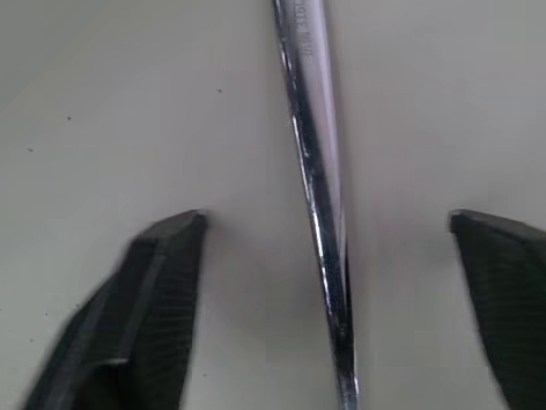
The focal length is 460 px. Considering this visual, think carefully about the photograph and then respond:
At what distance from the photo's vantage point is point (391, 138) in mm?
102

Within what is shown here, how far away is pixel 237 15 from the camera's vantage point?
10.2 cm

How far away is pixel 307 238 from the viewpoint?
102mm

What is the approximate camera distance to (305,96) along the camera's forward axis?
0.338 feet

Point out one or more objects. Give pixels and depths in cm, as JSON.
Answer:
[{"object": "metal spoon", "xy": [310, 155], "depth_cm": 10.3}]

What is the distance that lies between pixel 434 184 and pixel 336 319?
0.04 meters

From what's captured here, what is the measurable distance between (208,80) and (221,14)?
15 mm

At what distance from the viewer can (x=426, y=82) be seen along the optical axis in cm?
10.4

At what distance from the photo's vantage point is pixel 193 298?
0.09m

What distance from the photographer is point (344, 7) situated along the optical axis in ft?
0.34

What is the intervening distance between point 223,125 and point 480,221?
0.06 metres

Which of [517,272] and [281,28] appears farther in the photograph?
[281,28]

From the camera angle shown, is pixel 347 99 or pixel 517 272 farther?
pixel 347 99

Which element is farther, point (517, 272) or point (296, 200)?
point (296, 200)

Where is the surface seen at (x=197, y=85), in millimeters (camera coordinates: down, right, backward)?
(-27, -17, -101)

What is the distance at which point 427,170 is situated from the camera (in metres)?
0.10

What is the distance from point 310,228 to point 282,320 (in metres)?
0.02

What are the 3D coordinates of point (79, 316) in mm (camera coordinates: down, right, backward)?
(16, -27, -64)
